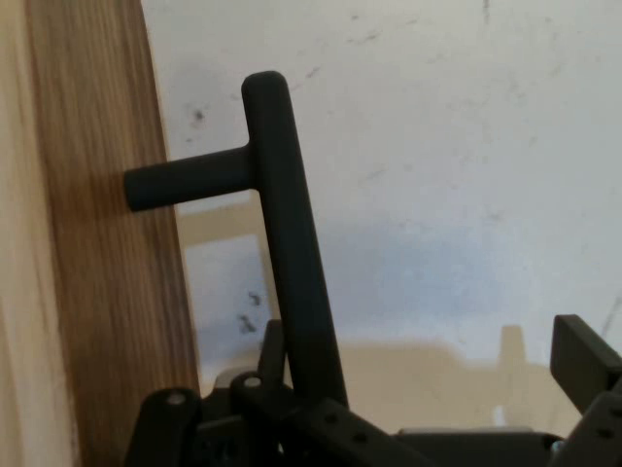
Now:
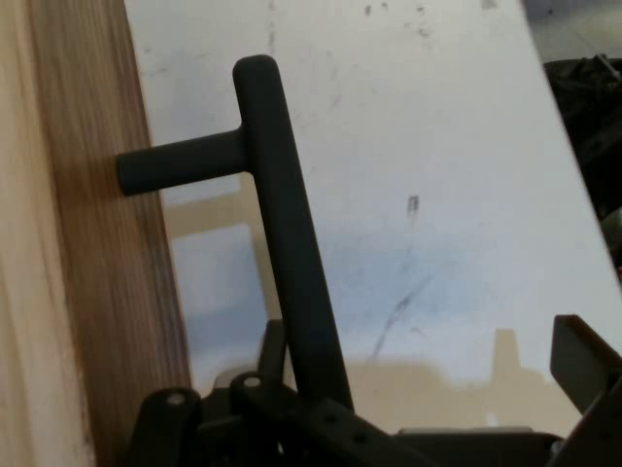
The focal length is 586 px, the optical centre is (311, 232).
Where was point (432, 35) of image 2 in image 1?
out of view
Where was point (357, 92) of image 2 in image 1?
[579, 58]
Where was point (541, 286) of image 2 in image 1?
out of view
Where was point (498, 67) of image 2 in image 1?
out of view
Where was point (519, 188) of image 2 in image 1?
out of view
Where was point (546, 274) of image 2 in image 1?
out of view
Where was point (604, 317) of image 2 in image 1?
out of view
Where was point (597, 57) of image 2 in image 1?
out of view
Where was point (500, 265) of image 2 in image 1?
out of view
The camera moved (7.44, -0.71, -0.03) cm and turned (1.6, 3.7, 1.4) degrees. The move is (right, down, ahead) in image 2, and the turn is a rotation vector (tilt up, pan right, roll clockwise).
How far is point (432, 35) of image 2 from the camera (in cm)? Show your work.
Match in image 1: out of view, so can't triangulate
Estimated depth ≈ 26.2 cm
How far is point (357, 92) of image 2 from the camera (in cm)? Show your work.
Match in image 1: (579, 58)
Lens distortion: small
Without the rotation = (579, 58) rotated by (-1.6, -3.7, -1.4) degrees = (529, 74)
Shift in x = 529 − 357 = 172 px
Pixels from centre = 529 − 311 = 218 px
Depth = (focal length × move right − pixels from centre × move ahead) / shift = (586 × 7.44 − 218 × (-0.03)) / 172 = (4359.84 − (-6.54)) / 172 = 4366.38 / 172 = 25.4 cm
